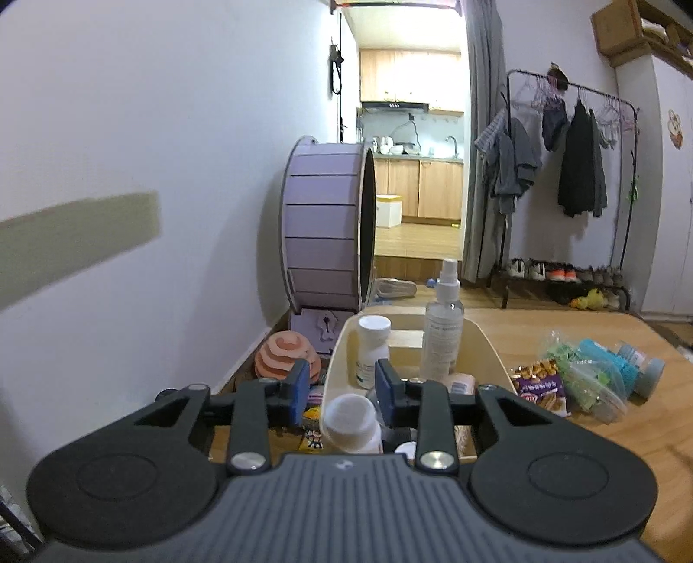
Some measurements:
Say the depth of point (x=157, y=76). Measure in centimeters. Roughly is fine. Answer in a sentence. The z-distance from the camera to point (x=157, y=76) is 52 cm.
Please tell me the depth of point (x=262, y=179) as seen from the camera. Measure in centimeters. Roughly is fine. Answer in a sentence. The z-distance from the camera to point (x=262, y=179) is 118 cm.
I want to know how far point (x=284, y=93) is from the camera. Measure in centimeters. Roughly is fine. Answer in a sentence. The z-distance from the camera to point (x=284, y=93) is 126 cm.
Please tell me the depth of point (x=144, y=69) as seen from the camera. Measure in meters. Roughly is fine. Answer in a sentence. From the viewpoint of this photo, point (x=144, y=69) is 0.48 m away.
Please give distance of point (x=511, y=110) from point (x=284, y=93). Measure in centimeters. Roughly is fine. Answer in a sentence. The 3D distance between point (x=511, y=110) and point (x=284, y=93) comes to 143 cm.
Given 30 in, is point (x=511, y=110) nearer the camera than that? no
